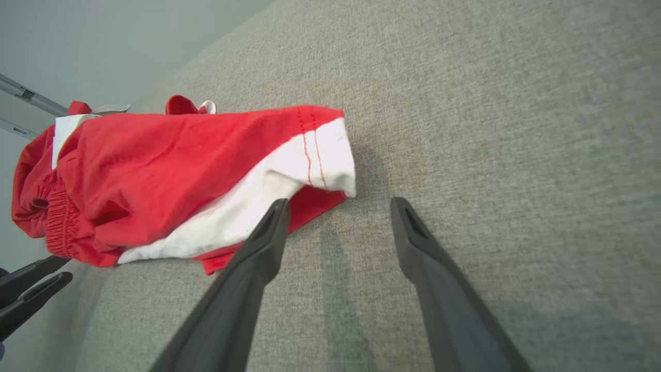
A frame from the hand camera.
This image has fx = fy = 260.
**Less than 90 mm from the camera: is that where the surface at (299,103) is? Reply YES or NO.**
NO

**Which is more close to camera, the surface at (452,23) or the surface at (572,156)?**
surface at (572,156)

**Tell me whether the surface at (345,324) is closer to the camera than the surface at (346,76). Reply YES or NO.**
YES

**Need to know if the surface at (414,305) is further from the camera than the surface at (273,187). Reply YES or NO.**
NO

